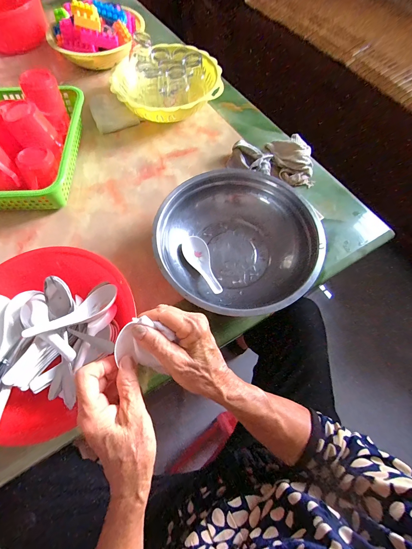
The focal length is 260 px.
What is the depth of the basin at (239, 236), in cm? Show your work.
Endpoints: (152, 242), (327, 242)
Actual size ≈ 29.4 cm
Size in pixels = 327 - 152 = 175 px
Distance from the camera = focal length × actual size / size in pixels = 260 × 29.4 / 175 = 43.7 cm
